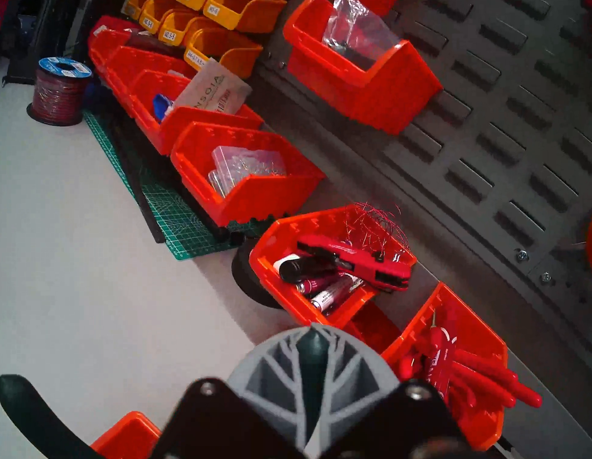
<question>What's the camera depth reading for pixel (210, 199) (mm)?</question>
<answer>Judging by eye, pixel (210, 199) is 295 mm from the camera.</answer>
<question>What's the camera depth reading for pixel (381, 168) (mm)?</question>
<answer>Judging by eye, pixel (381, 168) is 380 mm from the camera.</answer>
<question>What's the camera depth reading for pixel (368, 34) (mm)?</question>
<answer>Judging by eye, pixel (368, 34) is 265 mm from the camera.</answer>
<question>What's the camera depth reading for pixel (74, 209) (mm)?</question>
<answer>Judging by eye, pixel (74, 209) is 336 mm from the camera.</answer>
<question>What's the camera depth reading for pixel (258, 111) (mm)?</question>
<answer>Judging by eye, pixel (258, 111) is 493 mm from the camera.</answer>
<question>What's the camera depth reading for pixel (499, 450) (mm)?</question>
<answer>Judging by eye, pixel (499, 450) is 323 mm from the camera.</answer>
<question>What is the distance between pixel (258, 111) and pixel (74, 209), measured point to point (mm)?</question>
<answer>The direct distance between pixel (258, 111) and pixel (74, 209) works out to 309 mm.</answer>
